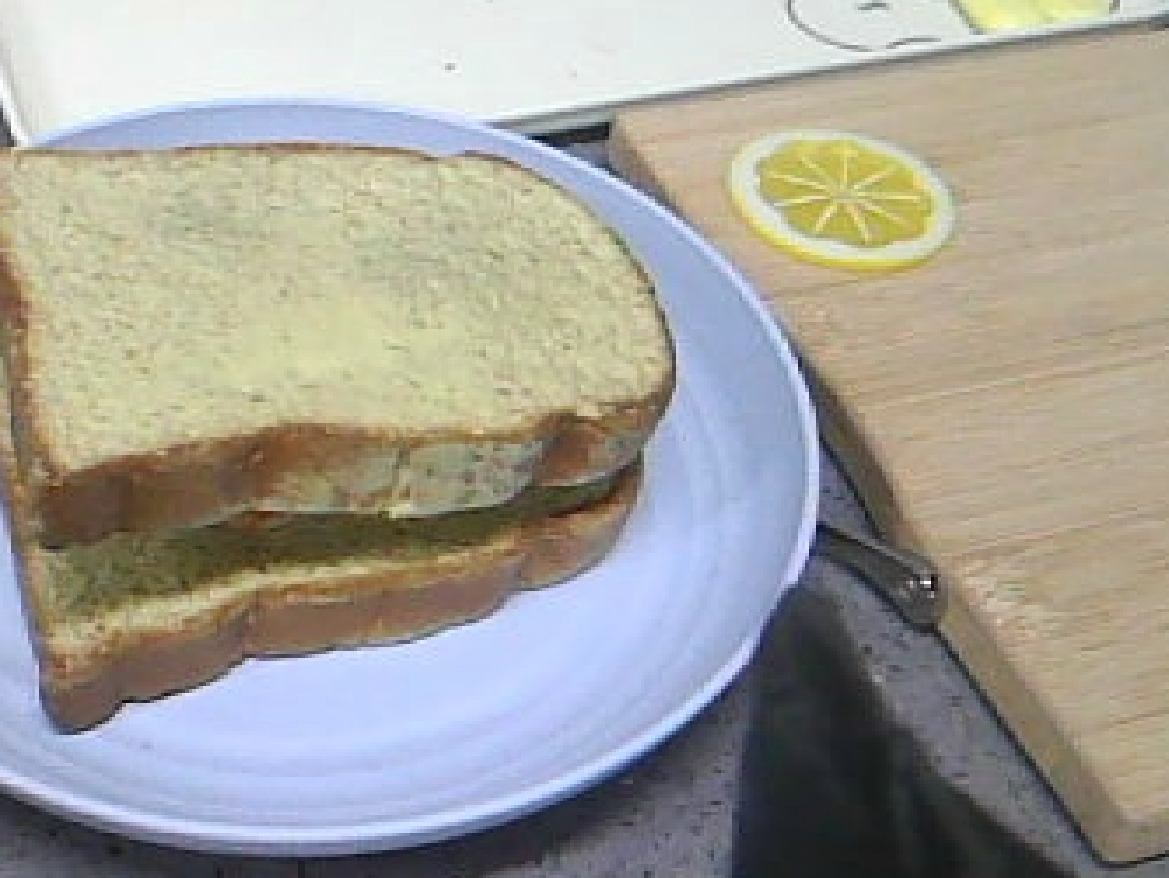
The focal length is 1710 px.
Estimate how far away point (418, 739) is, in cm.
33.9
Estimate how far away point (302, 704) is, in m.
0.34
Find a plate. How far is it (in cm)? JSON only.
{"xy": [365, 750], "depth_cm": 33.5}
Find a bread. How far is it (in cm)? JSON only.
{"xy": [295, 330], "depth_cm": 33.9}
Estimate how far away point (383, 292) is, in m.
0.35
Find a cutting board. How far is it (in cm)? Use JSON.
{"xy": [1167, 407], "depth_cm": 41.2}
